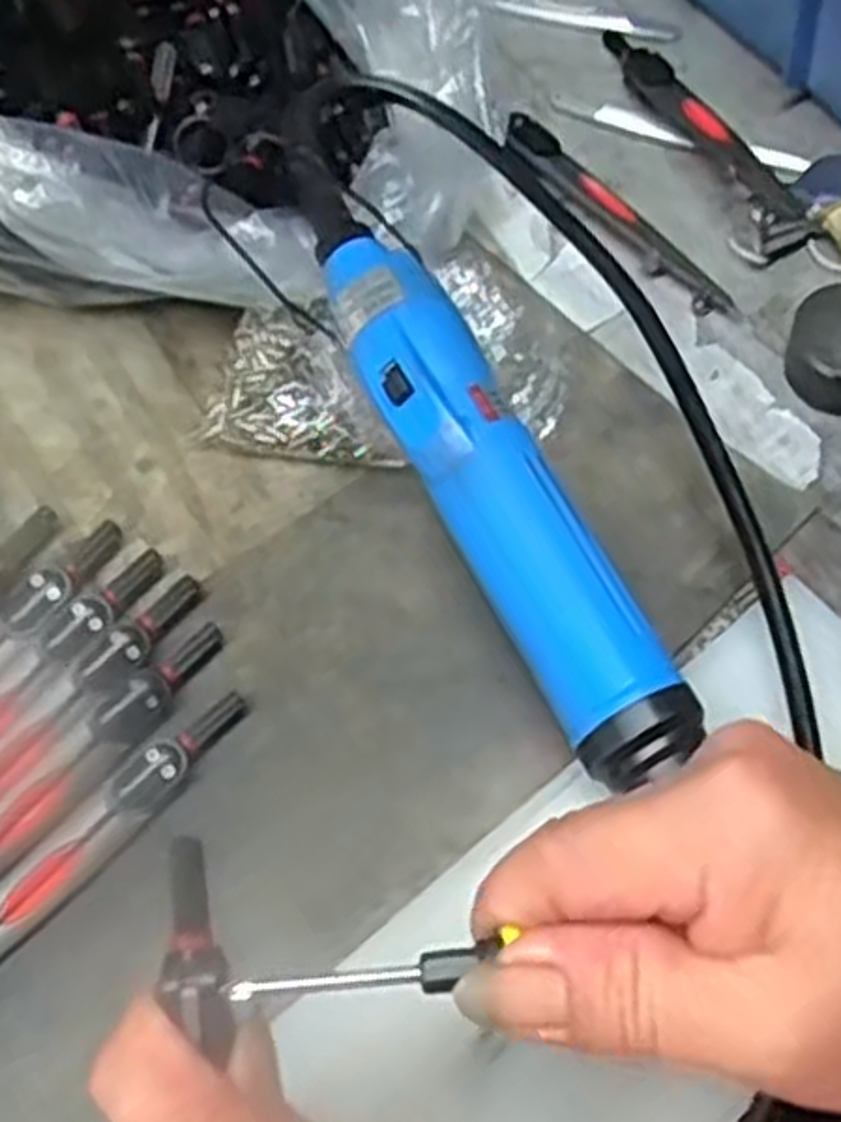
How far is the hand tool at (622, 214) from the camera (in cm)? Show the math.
Edges: (508, 118), (724, 315)
Physical span parallel to the image plane ≈ 10.1 cm
Span in pixels = √((724 - 508)² + (315 - 118)²) = 292 px
Focal length ≈ 1230 px
Distance from the camera = focal length · physical span / span in pixels = 1230 · 10.1 / 292 = 42.5 cm
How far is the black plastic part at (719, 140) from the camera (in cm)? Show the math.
Edges: (613, 31), (773, 262)
Physical span parallel to the image plane ≈ 9.9 cm
Span in pixels = √((773 - 613)² + (262 - 31)²) = 281 px
Distance from the camera = focal length · physical span / span in pixels = 1230 · 9.9 / 281 = 43.3 cm
